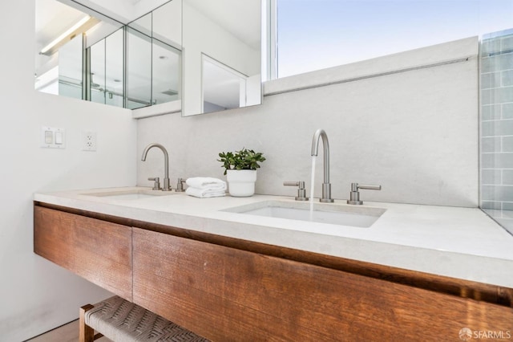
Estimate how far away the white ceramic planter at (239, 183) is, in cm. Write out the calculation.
Opposite edges: (226, 178), (256, 178)
True size ~ 13.8 cm
Size in the image = 256 - 226 = 30 px
Focal length ~ 270 px
Distance from the camera = focal length * true size / size in the image = 270 * 13.8 / 30 = 124.2 cm
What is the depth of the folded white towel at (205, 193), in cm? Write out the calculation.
Opposite edges: (185, 192), (225, 194)
True size ~ 18.5 cm
Size in the image = sqrt((225 - 185)**2 + (194 - 192)**2) = 40 px
Distance from the camera = focal length * true size / size in the image = 270 * 18.5 / 40 = 124.9 cm
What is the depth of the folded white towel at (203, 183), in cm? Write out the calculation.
Opposite edges: (185, 182), (226, 183)
True size ~ 18.7 cm
Size in the image = sqrt((226 - 185)**2 + (183 - 182)**2) = 41 px
Distance from the camera = focal length * true size / size in the image = 270 * 18.7 / 41 = 123.1 cm
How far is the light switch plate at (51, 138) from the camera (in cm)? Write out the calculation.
Opposite edges: (41, 137), (65, 137)
True size ~ 13.1 cm
Size in the image = 65 - 41 = 24 px
Distance from the camera = focal length * true size / size in the image = 270 * 13.1 / 24 = 147.4 cm
